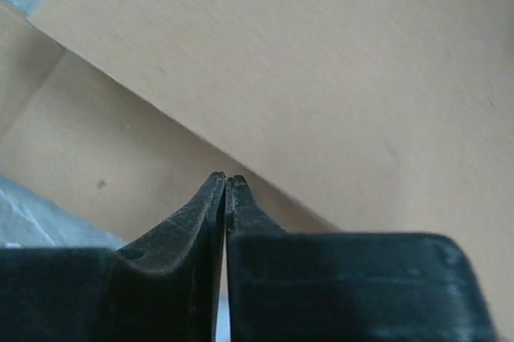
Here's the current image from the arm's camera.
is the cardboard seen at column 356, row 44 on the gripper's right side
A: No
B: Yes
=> B
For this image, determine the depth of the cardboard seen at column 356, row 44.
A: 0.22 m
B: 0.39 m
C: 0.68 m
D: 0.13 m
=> D
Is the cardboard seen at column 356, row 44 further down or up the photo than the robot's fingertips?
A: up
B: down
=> A
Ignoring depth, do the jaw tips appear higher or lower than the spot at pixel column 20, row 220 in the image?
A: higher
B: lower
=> A
